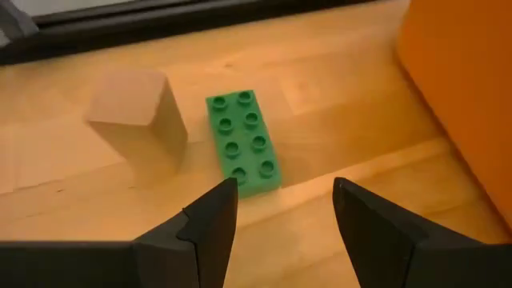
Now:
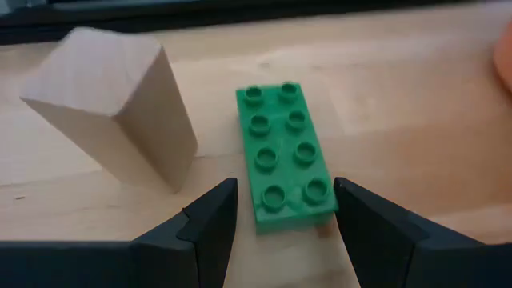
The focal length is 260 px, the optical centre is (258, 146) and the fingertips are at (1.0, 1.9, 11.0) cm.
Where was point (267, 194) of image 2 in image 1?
[234, 174]
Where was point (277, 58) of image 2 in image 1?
[237, 59]
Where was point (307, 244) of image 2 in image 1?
[263, 203]
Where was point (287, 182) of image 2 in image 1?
[247, 164]
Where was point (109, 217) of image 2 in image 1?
[131, 196]
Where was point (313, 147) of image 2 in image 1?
[264, 139]
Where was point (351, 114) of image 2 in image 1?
[297, 99]
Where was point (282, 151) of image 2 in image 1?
[242, 143]
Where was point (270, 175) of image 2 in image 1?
[235, 160]
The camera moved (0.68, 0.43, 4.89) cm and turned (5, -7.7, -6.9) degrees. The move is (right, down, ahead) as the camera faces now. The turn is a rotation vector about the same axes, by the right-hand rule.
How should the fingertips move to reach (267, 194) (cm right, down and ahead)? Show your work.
Same point in image 1: (234, 174)
Lens distortion: small
Without the rotation = (234, 174) rotated by (-5, 7.7, 6.9) degrees = (264, 196)
Parallax in x = 264 - 267 = -3 px, too small to triangulate
Depth by eye ≈ 9.5 cm
Right of the camera = (x - centre x) × depth / focal length = (267 - 258) × 9.5 / 260 = 0.3 cm
Down from the camera = (y - centre y) × depth / focal length = (194 - 146) × 9.5 / 260 = 1.8 cm
From the fingertips = (right, down, depth) - fingertips = (0.3, 1.8, 9.5) - (1.0, 1.9, 11.0) = (-0.7, -0.1, -1.5) cm
Between the fingers? yes
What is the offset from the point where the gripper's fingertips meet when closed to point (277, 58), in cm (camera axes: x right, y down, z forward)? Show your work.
Same point in image 1: (237, 59)
Lens distortion: small
Without the rotation = (237, 59) rotated by (-5, 7.7, 6.9) degrees = (281, 84)
Parallax in y = 84 - 58 = 26 px
Pixels from centre = 84 - 146 = -62 px
Depth = (focal length × move down - pixels from centre × move ahead) / parallax = (260 × 0.43 - (-62) × 4.89) / 26 = (111.8 - (-303.18)) / 26 = 414.98 / 26 = 16.0 cm
Right of the camera = (x - centre x) × depth / focal length = (277 - 258) × 16.0 / 260 = 1.2 cm
Down from the camera = (y - centre y) × depth / focal length = (58 - 146) × 16.0 / 260 = -5.4 cm
From the fingertips = (right, down, depth) - fingertips = (1.2, -5.4, 16.0) - (1.0, 1.9, 11.0) = (0.2, -7.3, 5.0) cm
Between the fingers? no
